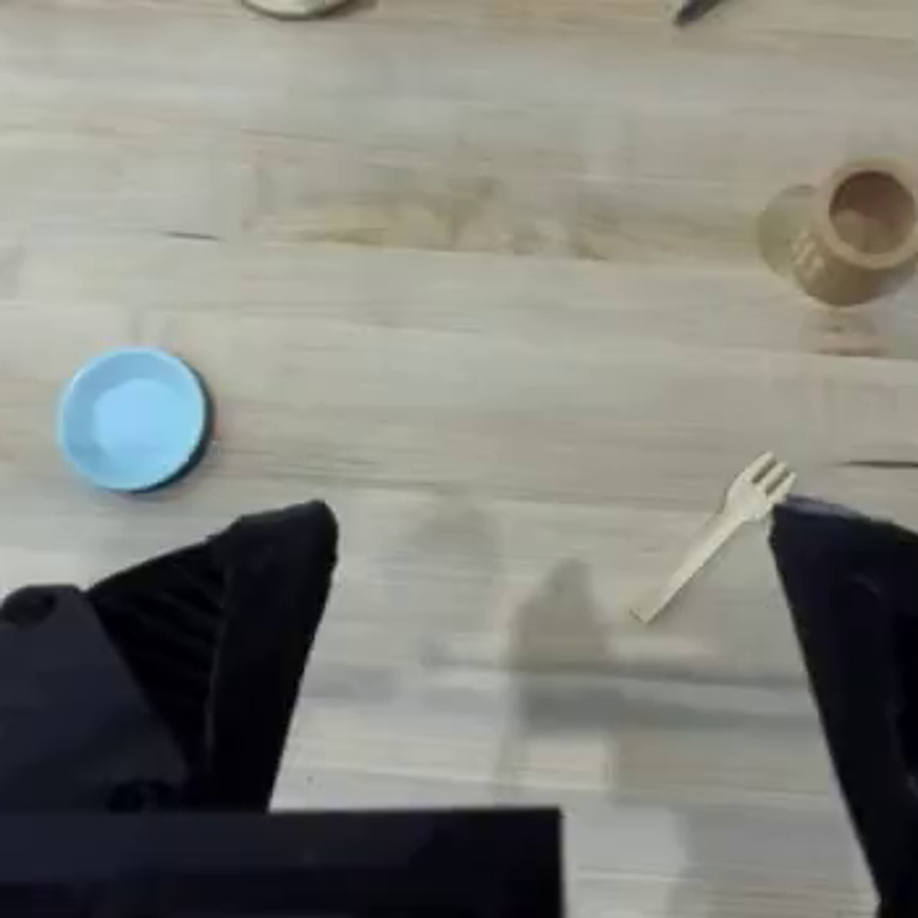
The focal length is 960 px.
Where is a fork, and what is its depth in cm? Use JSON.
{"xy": [748, 507], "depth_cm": 50.4}
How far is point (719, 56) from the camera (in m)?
0.552
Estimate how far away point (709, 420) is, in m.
0.516
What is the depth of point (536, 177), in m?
0.542
